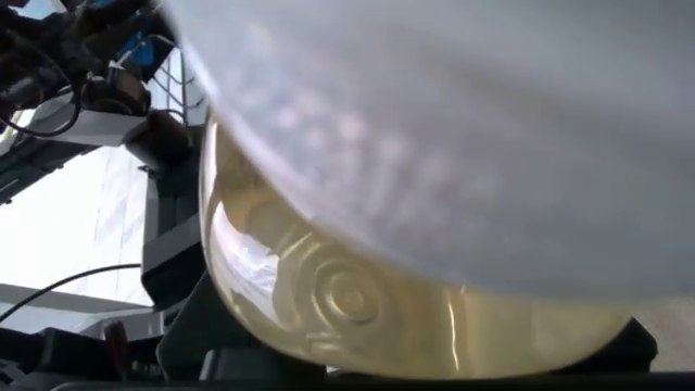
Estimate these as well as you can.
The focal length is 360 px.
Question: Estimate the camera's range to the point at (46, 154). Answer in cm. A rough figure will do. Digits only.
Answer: 53

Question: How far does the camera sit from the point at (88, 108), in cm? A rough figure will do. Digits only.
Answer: 49

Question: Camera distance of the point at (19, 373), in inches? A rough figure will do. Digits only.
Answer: 12

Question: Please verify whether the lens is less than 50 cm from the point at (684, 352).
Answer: yep

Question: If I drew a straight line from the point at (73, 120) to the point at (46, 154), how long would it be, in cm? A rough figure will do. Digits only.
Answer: 9

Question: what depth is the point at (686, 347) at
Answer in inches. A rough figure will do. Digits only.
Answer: 9

